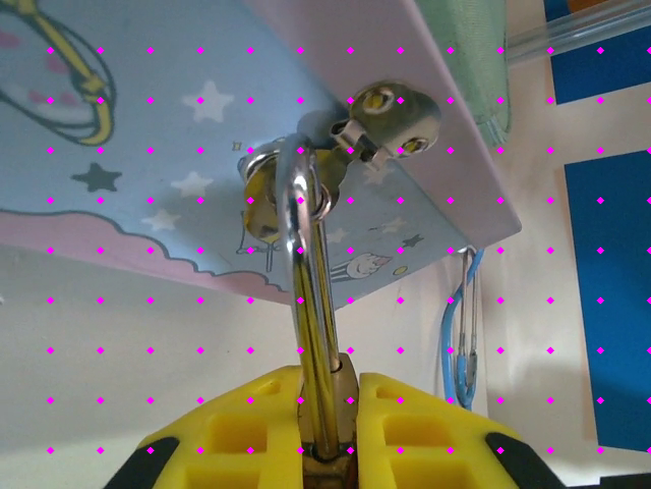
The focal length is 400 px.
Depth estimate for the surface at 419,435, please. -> 71 mm
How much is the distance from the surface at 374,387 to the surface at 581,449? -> 635 mm
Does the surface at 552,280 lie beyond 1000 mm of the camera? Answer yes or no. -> No
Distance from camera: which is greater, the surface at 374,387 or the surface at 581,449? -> The surface at 581,449
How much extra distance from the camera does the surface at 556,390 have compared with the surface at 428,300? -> 192 mm
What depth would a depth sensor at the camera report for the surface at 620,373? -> 547 mm
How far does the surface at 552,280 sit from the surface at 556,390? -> 162 mm
